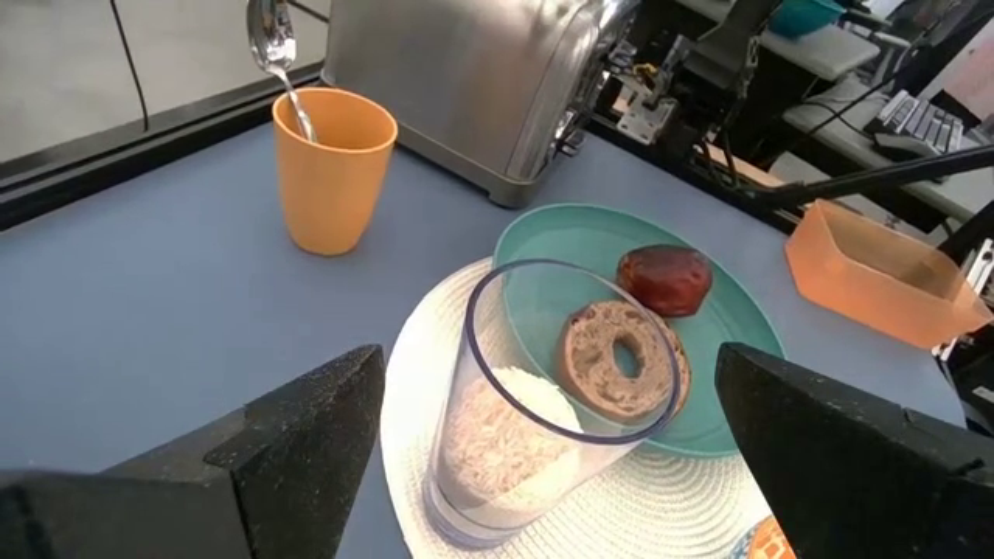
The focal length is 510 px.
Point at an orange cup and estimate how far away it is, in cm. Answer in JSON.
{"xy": [333, 170], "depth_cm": 32.3}
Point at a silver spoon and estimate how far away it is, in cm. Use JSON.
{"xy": [281, 56], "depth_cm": 32.1}
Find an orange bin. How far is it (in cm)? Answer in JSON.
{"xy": [872, 272], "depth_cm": 52.2}
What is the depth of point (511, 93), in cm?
43.6
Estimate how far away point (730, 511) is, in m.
0.331
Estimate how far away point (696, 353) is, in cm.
43.1
